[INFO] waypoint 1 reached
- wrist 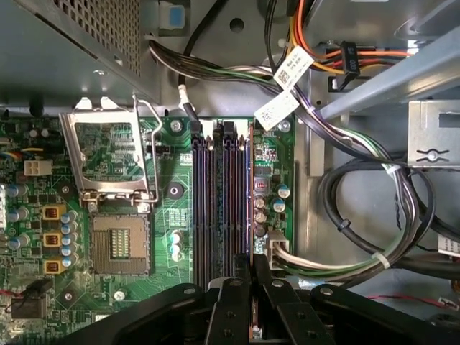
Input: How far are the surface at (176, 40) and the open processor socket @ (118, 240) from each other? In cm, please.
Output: 14.5 centimetres
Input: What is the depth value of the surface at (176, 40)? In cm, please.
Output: 19.7 centimetres
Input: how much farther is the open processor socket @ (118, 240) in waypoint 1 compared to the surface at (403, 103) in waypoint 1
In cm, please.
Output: 4.9 centimetres
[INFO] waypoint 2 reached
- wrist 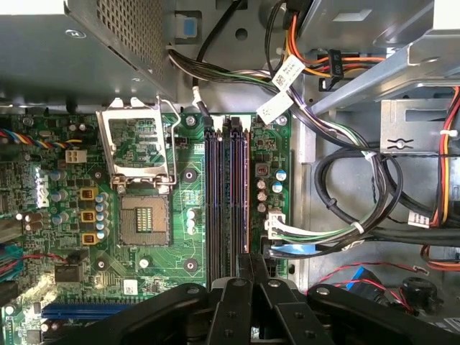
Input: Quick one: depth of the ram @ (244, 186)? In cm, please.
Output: 21.8 centimetres
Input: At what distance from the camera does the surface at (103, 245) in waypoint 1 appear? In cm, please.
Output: 19.4 centimetres
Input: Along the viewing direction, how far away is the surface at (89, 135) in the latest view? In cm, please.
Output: 22.9 centimetres
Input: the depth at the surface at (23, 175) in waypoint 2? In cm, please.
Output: 23.4 centimetres
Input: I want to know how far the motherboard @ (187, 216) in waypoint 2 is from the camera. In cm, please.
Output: 23.1 centimetres
